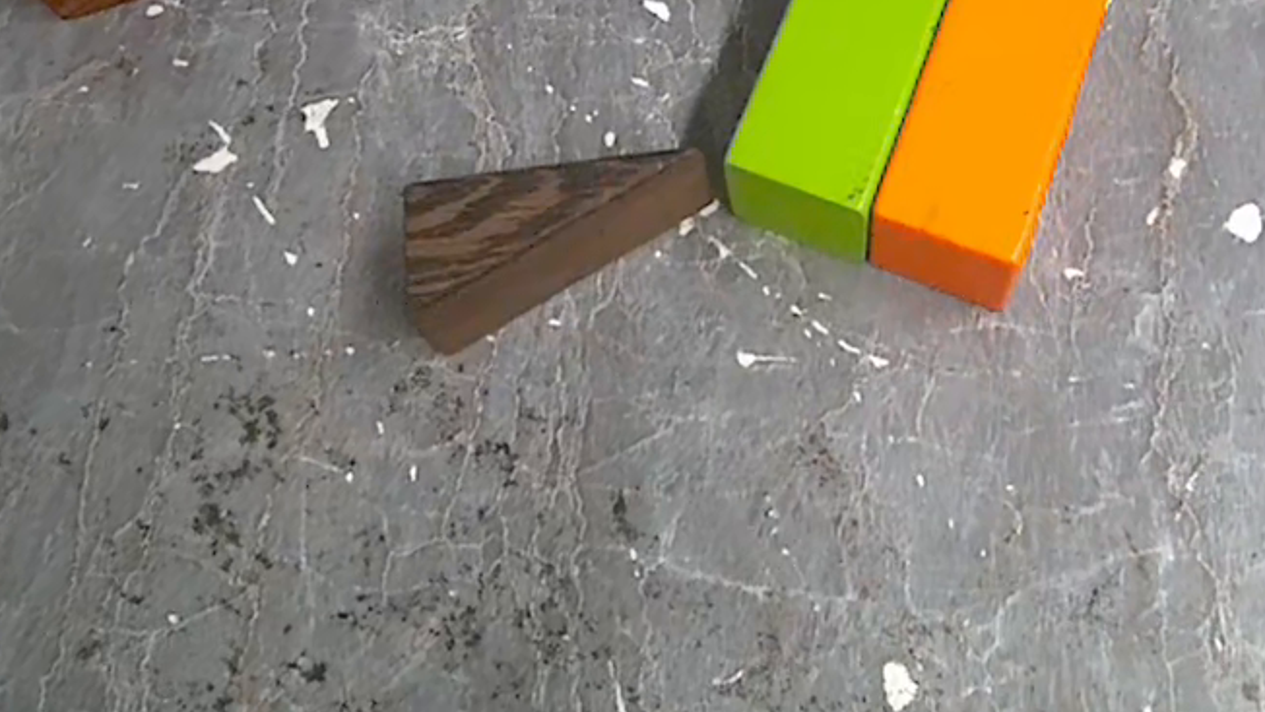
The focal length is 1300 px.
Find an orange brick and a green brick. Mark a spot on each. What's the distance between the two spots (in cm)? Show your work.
Orange brick: at (986, 125), depth ~ 25.0 cm
Green brick: at (846, 76), depth ~ 25.5 cm
Gap across the image ~ 2.8 cm
Depth gap = 25.5 - 25.0 = 0.5 cm
Distance = sqrt(gap across the image**2 + depth gap**2) = sqrt(2.8**2 + 0.5**2) = 2.8 cm
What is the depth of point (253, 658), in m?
0.254
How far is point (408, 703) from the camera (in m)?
0.248
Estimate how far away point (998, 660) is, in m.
0.242
